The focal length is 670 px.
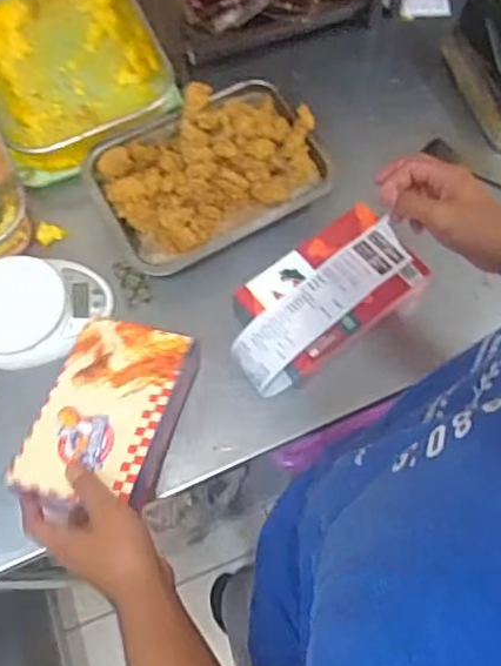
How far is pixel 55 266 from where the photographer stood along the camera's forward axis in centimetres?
73.0

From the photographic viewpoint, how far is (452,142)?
79.9cm

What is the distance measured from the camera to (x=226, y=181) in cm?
76.0

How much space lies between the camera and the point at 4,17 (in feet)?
2.837

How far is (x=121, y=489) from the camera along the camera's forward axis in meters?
0.582

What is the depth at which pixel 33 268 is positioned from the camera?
71.4 centimetres

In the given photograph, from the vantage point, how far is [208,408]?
0.709 m

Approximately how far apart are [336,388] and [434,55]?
0.461 metres

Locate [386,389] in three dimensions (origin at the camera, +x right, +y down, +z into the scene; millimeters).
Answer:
(143, 59, 700)

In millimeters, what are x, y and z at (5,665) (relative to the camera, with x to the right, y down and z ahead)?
(-455, 617, 1339)

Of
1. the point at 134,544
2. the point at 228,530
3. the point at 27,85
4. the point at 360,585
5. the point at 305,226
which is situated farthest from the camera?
the point at 228,530

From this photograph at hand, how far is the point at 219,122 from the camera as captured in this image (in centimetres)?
75.5

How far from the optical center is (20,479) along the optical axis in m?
0.589

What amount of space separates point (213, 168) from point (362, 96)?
0.751 feet

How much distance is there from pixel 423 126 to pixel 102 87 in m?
0.407

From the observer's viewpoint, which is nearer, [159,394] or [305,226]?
[159,394]

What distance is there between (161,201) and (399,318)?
0.978 feet

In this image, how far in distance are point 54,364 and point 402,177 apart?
0.408 m

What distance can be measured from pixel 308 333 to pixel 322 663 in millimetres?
398

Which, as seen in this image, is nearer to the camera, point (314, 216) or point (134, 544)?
point (134, 544)

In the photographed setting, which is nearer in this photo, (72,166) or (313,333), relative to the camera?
(313,333)

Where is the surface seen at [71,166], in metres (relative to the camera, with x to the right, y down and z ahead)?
(-0.210, -0.197, 0.784)

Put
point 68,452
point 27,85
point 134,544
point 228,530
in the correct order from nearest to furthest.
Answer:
1. point 134,544
2. point 68,452
3. point 27,85
4. point 228,530
